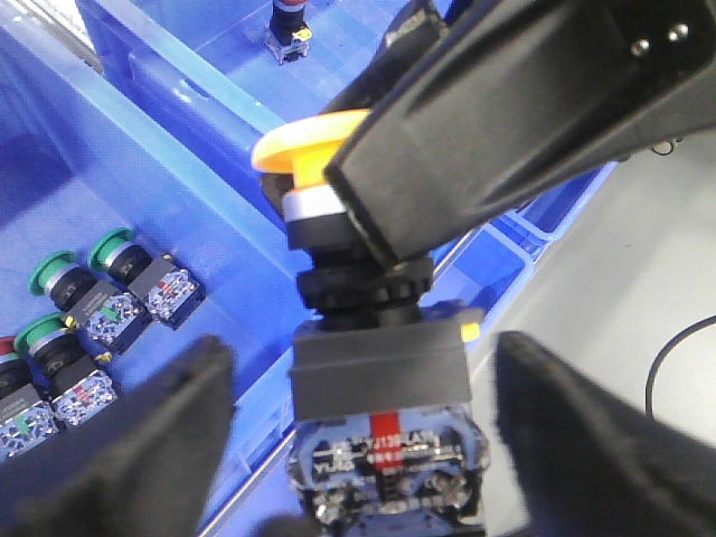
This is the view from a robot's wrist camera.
> Is the surface at (587,168) less than 3.7 cm out from the lens?
no
> Of the two, the surface at (88,168) and the surface at (84,458), which one is farther back?
surface at (88,168)
> From where this photo was taken, how far away is the surface at (407,22)? [centimeters] Digits only.
14.5
> Is the surface at (462,79) in excess of 4 cm from the lens?
yes
> Give the depth of the surface at (201,74) relative to the camera. [centimeters] Digits only.
30.9
> Now find how far the surface at (407,22) is from the surface at (646,246). [centimeters] Digits only.
151.2
